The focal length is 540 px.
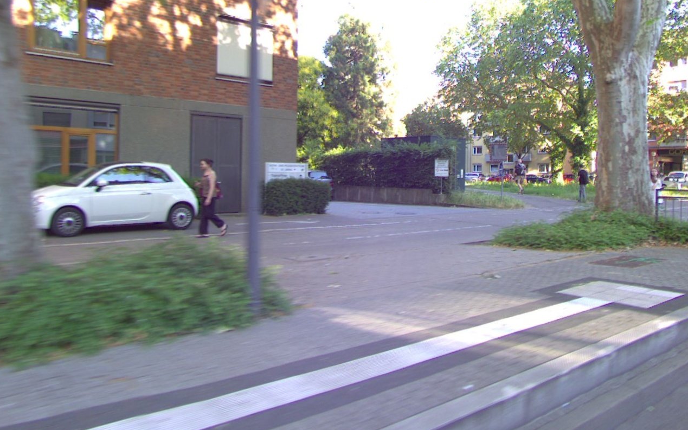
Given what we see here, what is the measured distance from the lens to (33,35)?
1386 centimetres

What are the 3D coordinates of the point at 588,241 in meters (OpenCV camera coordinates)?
(4.00, 0.42, 8.66)

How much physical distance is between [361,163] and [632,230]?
19.2 m

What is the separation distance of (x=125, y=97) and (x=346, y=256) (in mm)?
9575

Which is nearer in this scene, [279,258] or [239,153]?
[279,258]

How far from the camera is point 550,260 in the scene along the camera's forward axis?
729cm

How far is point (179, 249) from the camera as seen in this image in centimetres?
524

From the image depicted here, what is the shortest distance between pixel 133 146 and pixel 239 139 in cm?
328

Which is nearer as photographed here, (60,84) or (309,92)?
(60,84)

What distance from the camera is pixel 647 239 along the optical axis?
30.4 feet

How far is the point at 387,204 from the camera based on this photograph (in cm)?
2224

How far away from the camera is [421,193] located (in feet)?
79.0

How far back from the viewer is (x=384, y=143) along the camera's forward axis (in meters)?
26.6

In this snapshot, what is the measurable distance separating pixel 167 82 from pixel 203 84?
1074mm

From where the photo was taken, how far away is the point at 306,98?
42.8 meters

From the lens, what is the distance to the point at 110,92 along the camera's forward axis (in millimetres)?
14887

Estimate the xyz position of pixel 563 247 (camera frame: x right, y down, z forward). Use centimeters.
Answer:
(367, 52, 886)

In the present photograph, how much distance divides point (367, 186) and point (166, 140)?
12.9m

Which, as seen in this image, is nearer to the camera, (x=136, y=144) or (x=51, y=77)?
(x=51, y=77)

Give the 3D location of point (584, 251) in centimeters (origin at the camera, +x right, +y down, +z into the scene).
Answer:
(366, 53, 808)

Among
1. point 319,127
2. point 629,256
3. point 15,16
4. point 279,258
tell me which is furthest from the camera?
point 319,127

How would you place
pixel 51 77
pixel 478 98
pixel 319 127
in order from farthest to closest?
1. pixel 478 98
2. pixel 319 127
3. pixel 51 77

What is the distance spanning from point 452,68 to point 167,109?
42.0m
